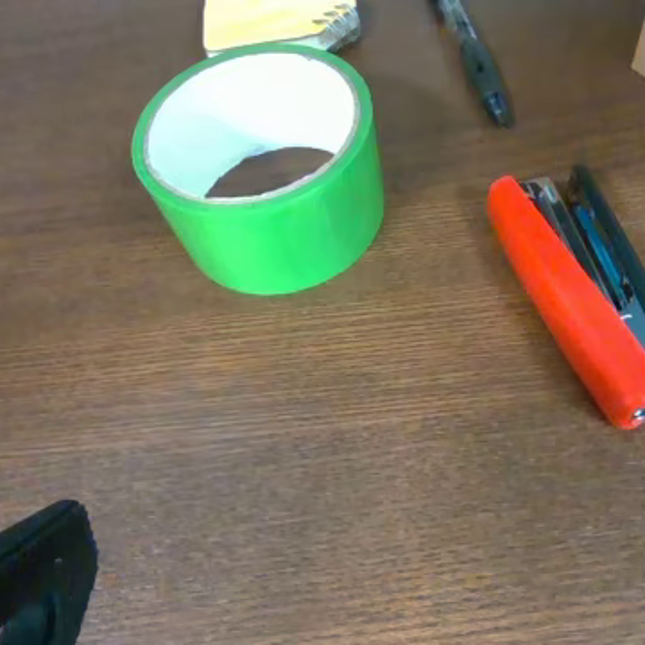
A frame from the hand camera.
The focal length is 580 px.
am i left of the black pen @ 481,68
yes
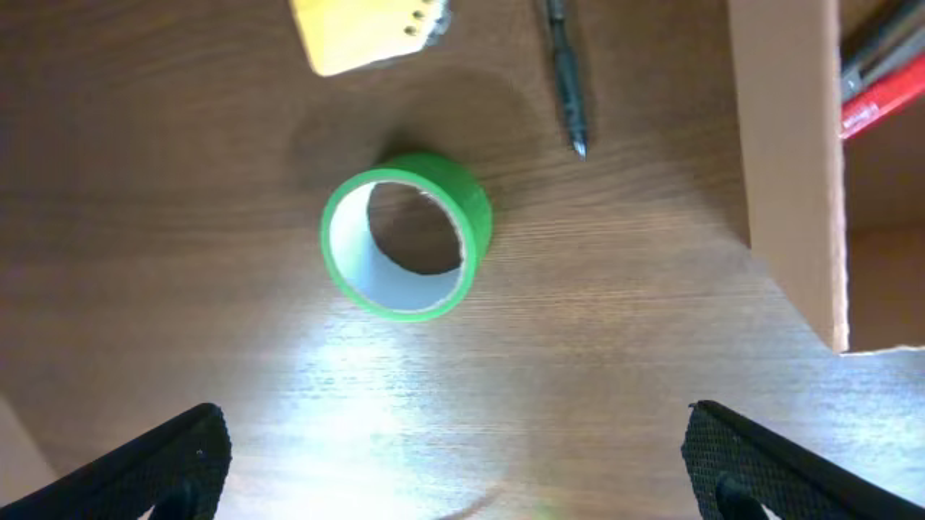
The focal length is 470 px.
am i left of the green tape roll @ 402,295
no
